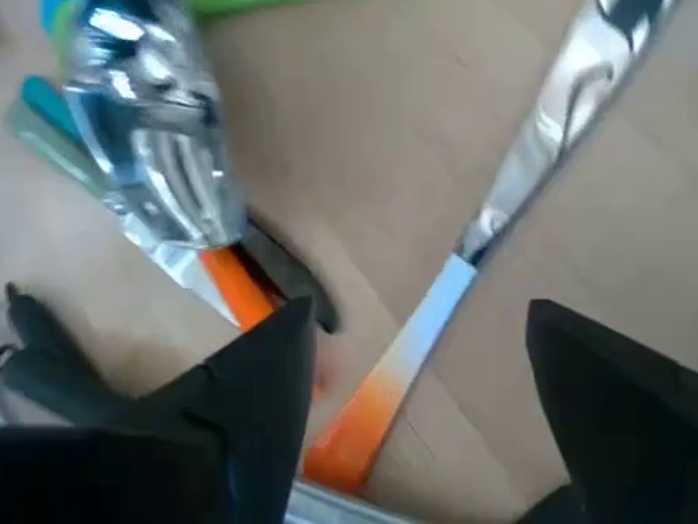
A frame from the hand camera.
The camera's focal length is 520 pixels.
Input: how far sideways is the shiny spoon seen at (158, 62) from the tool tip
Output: Left 3.5 inches
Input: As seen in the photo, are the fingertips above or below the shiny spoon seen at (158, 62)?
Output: Below
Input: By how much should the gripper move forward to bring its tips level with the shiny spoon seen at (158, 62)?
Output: Around 3.8 inches
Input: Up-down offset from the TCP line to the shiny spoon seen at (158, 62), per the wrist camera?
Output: Up 1.9 inches
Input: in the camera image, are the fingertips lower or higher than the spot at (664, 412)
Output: Higher
